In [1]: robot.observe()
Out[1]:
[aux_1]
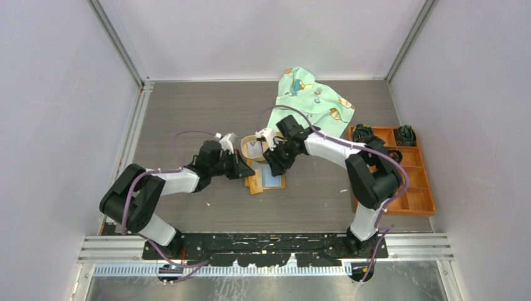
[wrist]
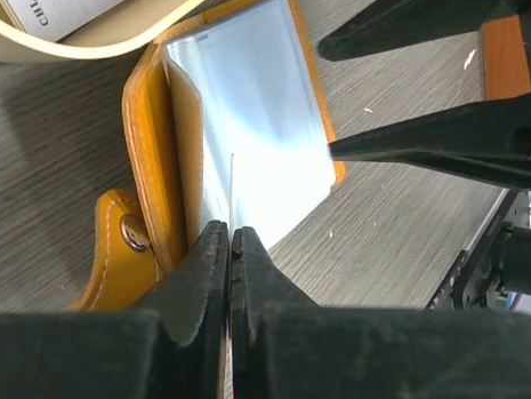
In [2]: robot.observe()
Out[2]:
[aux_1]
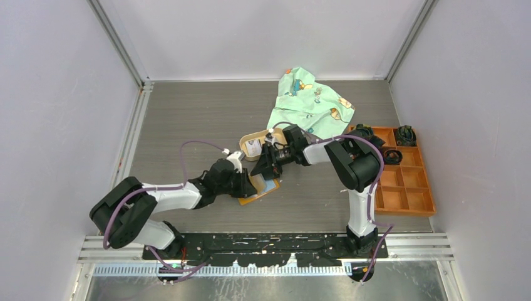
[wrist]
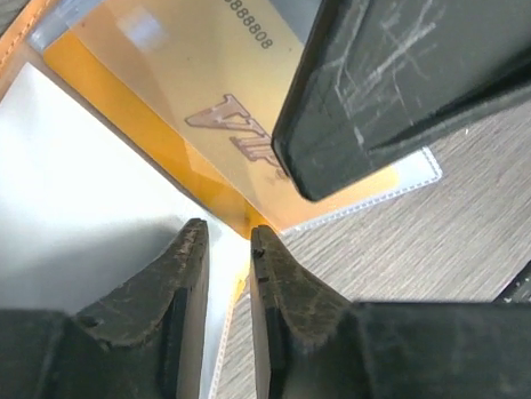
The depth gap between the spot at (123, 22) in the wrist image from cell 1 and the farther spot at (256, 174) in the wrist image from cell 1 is 5.8cm.
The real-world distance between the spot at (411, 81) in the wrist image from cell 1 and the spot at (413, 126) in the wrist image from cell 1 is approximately 17.9cm.
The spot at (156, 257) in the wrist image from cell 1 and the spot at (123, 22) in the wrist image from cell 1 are 6.6cm apart.
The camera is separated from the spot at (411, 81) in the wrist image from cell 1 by 32.9cm.
